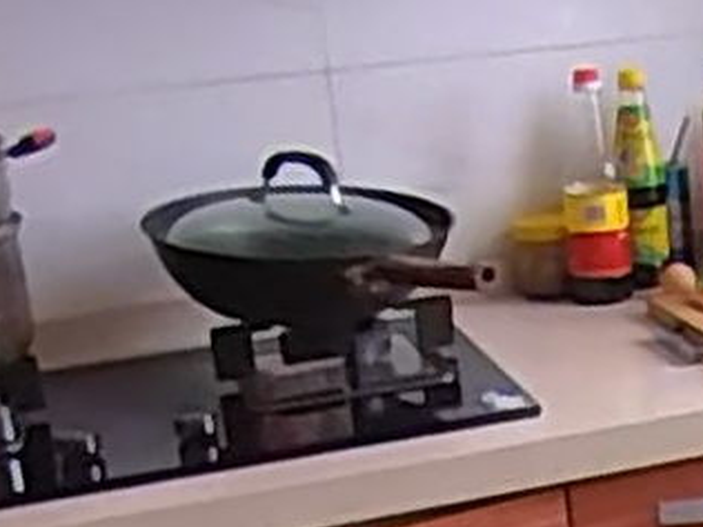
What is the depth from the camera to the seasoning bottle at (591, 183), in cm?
185.7
